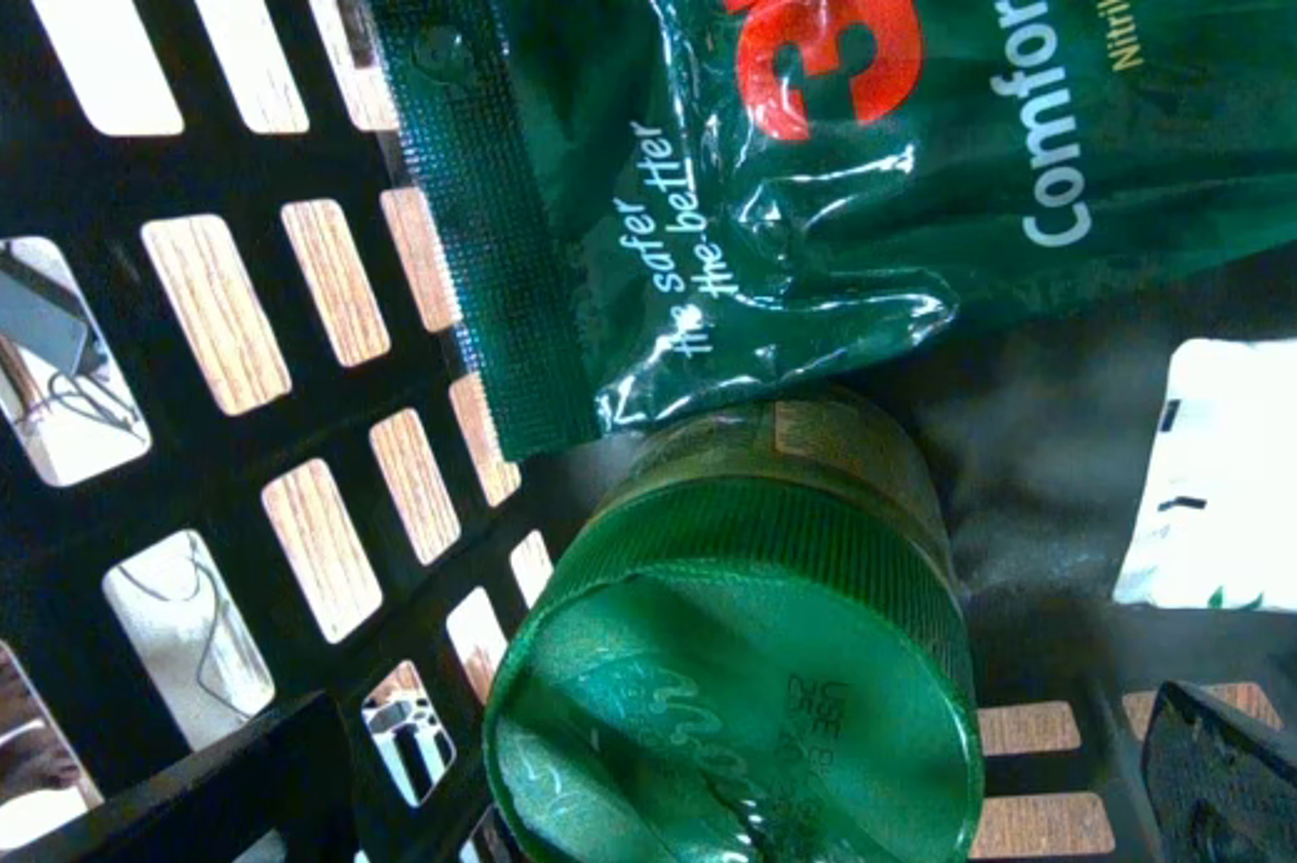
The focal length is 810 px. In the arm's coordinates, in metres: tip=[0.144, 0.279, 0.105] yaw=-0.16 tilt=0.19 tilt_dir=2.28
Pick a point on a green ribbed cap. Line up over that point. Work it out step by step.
Green ribbed cap: pixel (734, 747)
Where the gripper would land: (747, 712)
Error right in the picture ~ -0.002 m
Error up in the picture ~ -0.006 m
Picture right, in the arm's axes = (cos(yaw), sin(yaw)) = (cos(-0.16), sin(-0.16)) = (0.987, -0.159)
Picture up, in the arm's axes = (-sin(yaw), cos(yaw)) = (0.159, 0.987)
Move = error right * picture right + error up * picture up = -0.002 * (0.987, -0.159) + (-0.006) * (0.159, 0.987) = (-0.003, -0.006) m
Goal = tip + move = (0.144, 0.279) + (-0.003, -0.006) = (0.141, 0.273) m
Length of the move = sqrt((-0.003)**2 + (-0.006)**2) = 0.007 m
Lined up before moving (within 0.02 m)? 0.007 < 0.02, so yes
